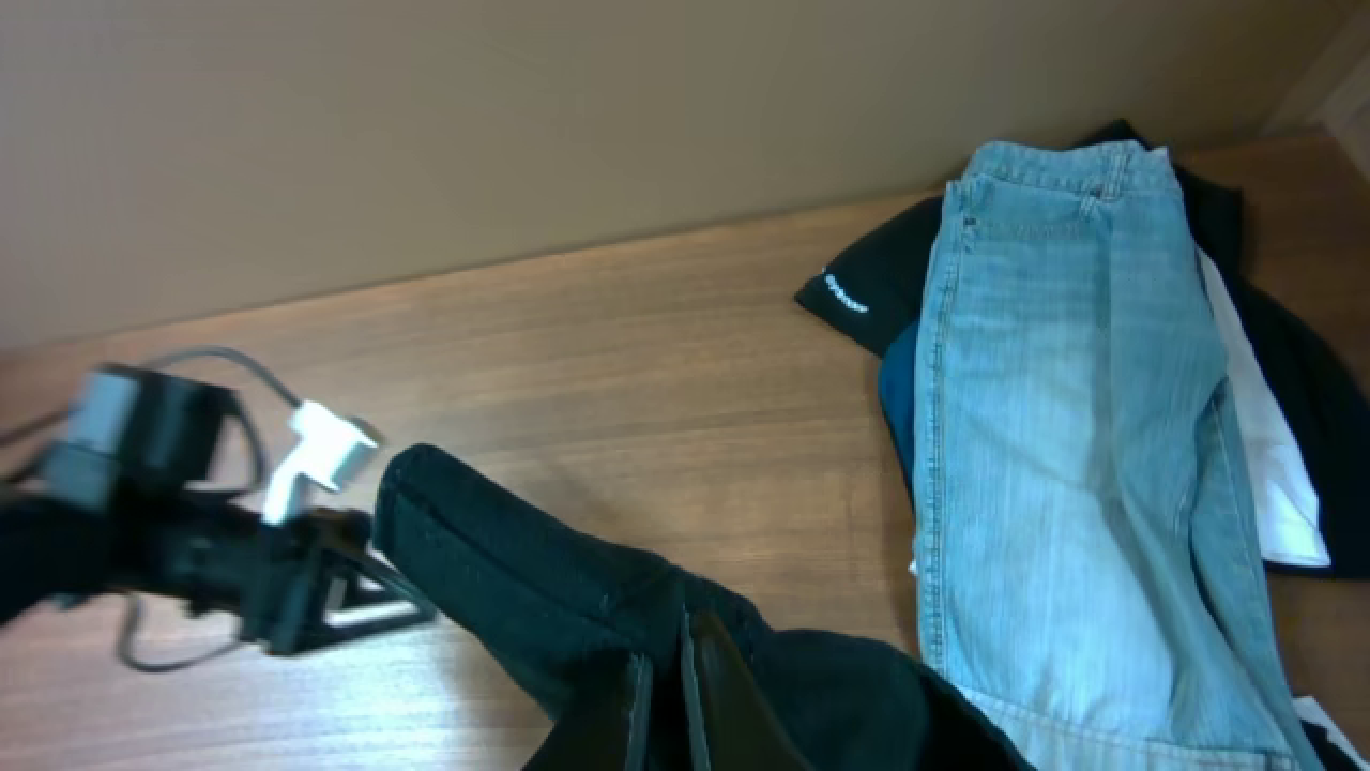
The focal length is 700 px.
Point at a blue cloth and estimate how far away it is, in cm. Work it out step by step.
Location: (1097, 628)
Edge pixels: (917, 509), (1238, 436)
Apparent size = √((1238 - 917)² + (509 - 436)²) = 329 px
True size ≈ 21.4 cm
Distance = focal length · true size / apparent size = 700 · 21.4 / 329 = 45.5 cm
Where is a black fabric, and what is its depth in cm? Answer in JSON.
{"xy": [863, 296], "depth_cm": 63.1}
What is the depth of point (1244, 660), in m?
0.405
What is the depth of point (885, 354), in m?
0.603
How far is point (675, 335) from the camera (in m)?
0.666
